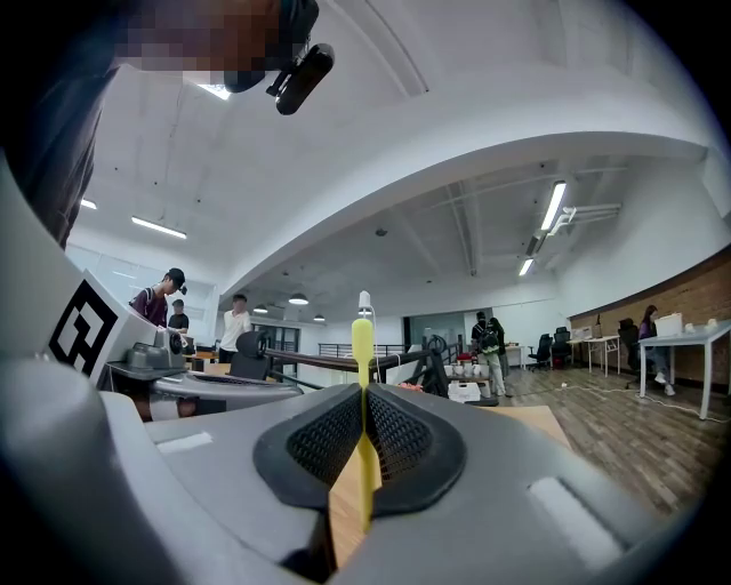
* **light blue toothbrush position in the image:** light blue toothbrush not visible
* **thin yellow toothbrush (x, y):** (361,342)
